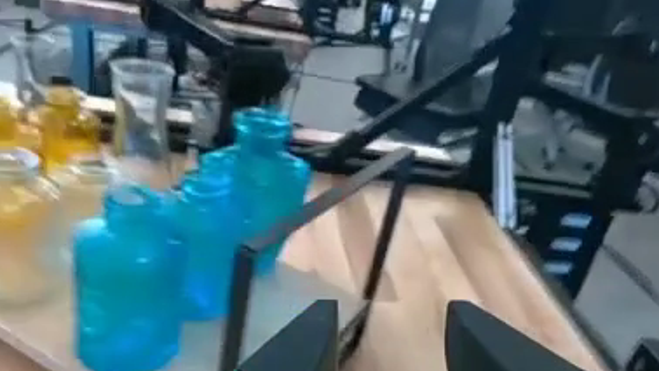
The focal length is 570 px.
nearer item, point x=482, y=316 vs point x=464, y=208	point x=482, y=316
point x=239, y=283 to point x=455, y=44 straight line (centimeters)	268.3
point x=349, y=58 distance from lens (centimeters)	341.3
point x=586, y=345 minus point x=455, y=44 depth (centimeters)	-223.0
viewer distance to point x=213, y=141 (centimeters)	80.2
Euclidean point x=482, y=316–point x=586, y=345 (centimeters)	49.7
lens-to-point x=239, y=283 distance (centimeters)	25.0
